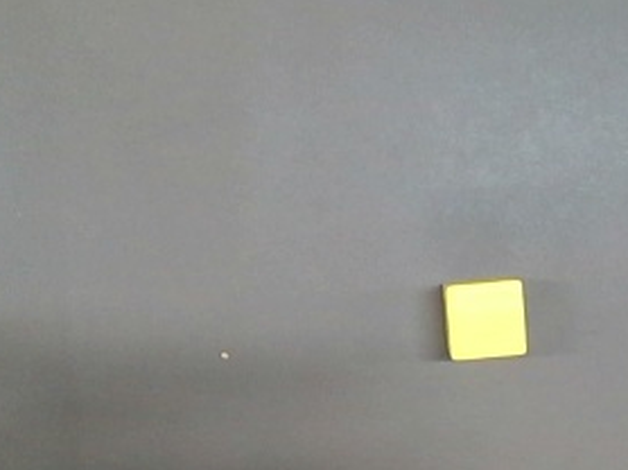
To fit around the yellow block, the fingers should spread 5cm.
The camera depth at the yellow block is 57cm.
